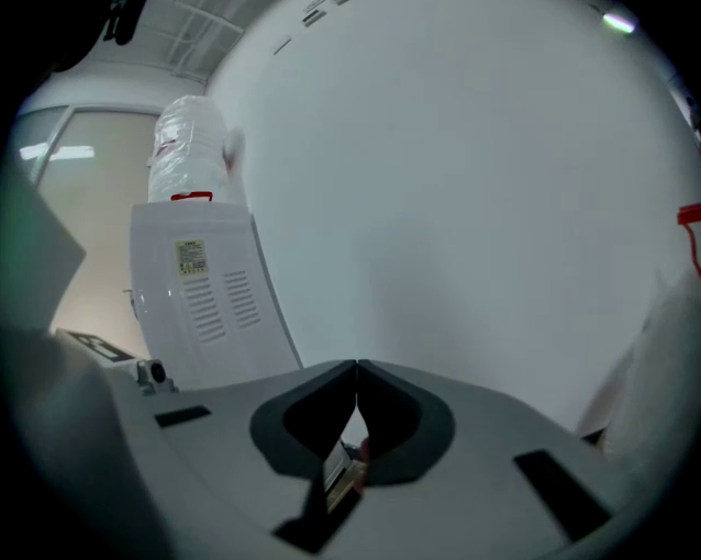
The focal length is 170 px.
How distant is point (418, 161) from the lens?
185mm

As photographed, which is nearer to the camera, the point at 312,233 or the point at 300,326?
the point at 312,233

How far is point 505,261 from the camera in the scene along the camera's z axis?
0.156 metres

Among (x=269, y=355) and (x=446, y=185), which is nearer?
(x=446, y=185)

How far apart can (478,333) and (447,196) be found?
0.187 metres

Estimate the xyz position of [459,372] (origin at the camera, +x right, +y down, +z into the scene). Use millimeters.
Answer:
(167, 143, 207)

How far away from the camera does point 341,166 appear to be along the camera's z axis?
0.242 m

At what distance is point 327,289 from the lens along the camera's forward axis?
0.303m

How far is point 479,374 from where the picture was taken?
0.190 m

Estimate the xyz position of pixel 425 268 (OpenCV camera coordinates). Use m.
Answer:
(0.101, -0.015, 0.210)

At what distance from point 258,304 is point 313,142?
0.362m

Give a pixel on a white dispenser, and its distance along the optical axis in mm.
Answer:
(209, 295), 271 mm

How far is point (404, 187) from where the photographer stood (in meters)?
0.202

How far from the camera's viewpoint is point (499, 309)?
168mm

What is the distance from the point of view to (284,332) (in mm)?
386

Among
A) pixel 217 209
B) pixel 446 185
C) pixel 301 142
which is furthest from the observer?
pixel 217 209

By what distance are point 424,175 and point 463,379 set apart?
30.5cm

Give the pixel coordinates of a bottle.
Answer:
[192, 147]

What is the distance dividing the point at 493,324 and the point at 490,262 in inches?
3.25
